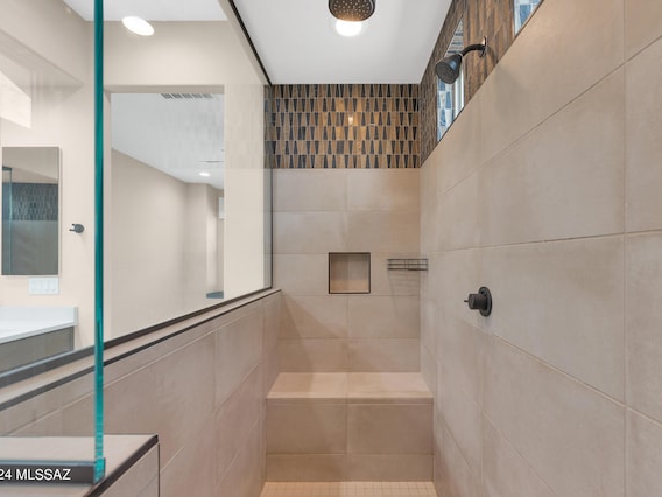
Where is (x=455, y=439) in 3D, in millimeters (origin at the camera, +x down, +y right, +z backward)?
(897, 586, -1532)

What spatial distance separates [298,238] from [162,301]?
143cm

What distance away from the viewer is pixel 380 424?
201 centimetres

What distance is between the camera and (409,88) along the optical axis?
244cm

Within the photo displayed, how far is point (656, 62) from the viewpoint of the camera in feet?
1.61

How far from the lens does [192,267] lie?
127 cm

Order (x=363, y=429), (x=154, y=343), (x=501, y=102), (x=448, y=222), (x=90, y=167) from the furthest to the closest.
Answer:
(x=363, y=429)
(x=448, y=222)
(x=501, y=102)
(x=154, y=343)
(x=90, y=167)

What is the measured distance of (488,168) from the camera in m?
1.15

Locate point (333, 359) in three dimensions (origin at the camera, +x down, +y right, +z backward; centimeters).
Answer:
(82, 3, -242)

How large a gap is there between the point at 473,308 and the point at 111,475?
3.64ft

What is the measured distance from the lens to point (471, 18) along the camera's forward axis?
1.35m

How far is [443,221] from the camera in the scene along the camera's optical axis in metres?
1.77

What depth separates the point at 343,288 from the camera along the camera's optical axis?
2.51m

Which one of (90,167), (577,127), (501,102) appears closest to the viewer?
(90,167)

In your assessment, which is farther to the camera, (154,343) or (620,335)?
(154,343)

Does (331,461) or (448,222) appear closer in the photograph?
(448,222)

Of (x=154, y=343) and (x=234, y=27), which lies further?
(x=234, y=27)

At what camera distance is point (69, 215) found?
0.55m

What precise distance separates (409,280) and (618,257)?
6.12 feet

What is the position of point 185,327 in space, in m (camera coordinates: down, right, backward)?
(0.24, -0.44, -1.03)

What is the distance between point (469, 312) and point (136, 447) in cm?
123

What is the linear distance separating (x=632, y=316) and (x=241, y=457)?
1.58 m

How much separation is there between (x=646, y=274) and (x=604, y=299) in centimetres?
10
